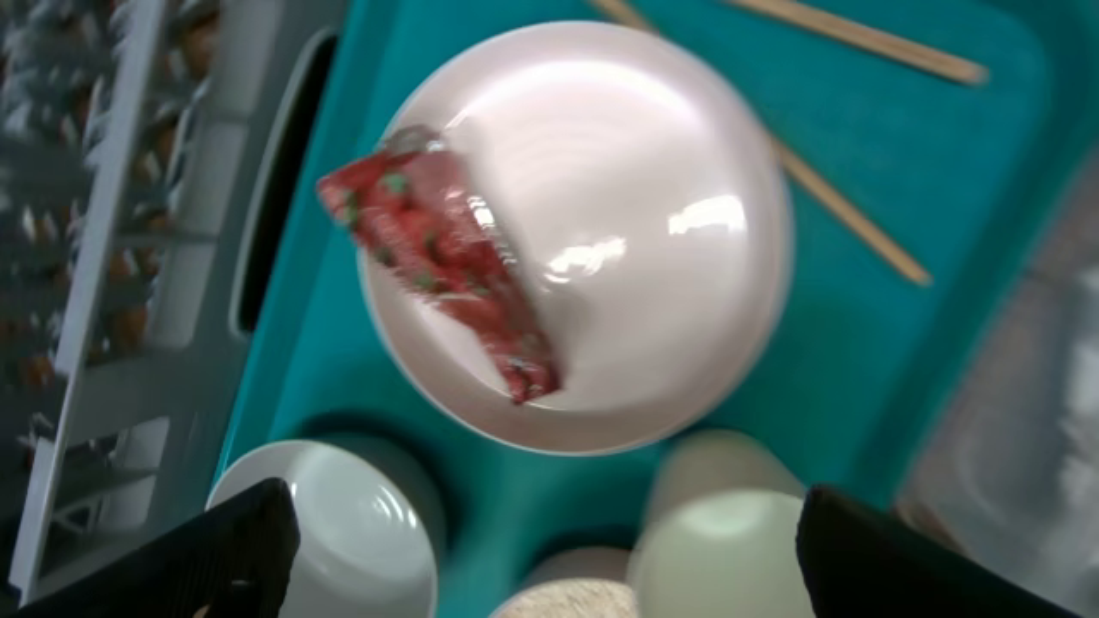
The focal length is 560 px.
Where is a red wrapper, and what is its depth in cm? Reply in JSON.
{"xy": [399, 196], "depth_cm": 23.4}
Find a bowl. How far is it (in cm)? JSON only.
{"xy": [608, 138], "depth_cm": 24.2}
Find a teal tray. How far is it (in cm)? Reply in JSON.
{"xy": [952, 157], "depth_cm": 22.6}
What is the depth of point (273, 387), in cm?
29.7
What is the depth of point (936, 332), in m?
0.233
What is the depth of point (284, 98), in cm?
23.9
